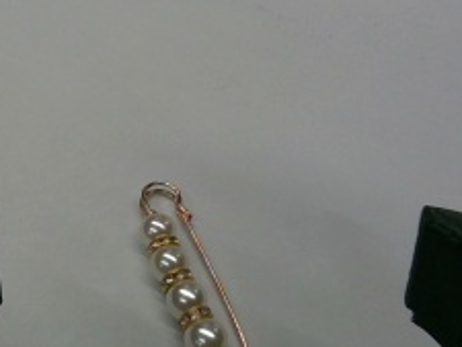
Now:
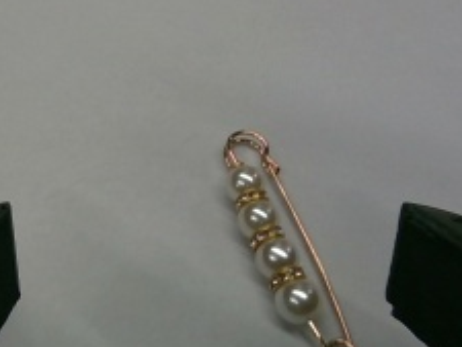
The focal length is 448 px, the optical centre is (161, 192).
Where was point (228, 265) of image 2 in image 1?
[141, 309]
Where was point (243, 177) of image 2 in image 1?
[155, 224]
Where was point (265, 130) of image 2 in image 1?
[177, 181]
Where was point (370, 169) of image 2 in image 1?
[275, 213]
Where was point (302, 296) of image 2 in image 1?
[209, 335]
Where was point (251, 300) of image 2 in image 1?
[162, 342]
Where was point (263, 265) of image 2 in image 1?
[173, 307]
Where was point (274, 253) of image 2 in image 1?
[182, 295]
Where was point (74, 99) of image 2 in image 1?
[0, 157]
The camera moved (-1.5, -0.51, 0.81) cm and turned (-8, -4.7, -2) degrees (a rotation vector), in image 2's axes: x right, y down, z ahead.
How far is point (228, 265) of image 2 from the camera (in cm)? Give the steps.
Same point in image 1: (141, 309)
Lens distortion: small
With the camera's turn undone = (141, 309) rotated by (8, 4.7, 2) degrees = (175, 244)
Shift in x = 175 - 228 = -53 px
Pixels from centre = 175 - 161 = 14 px
Depth = (focal length * move right - pixels from centre * move ahead) / shift = (448 * (-1.5) - 14 * 0.81) / (-53) = (-672 - 11.34) / (-53) = -683.34 / (-53) = 12.9 cm
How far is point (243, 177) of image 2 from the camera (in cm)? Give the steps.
Same point in image 1: (155, 224)
Lens distortion: small
With the camera's turn undone = (155, 224) rotated by (8, 4.7, 2) degrees = (192, 162)
Shift in x = 192 - 243 = -51 px
Pixels from centre = 192 - 161 = 31 px
Depth = (focal length * move right - pixels from centre * move ahead) / shift = (448 * (-1.5) - 31 * 0.81) / (-51) = (-672 - 25.11) / (-51) = -697.11 / (-51) = 13.7 cm
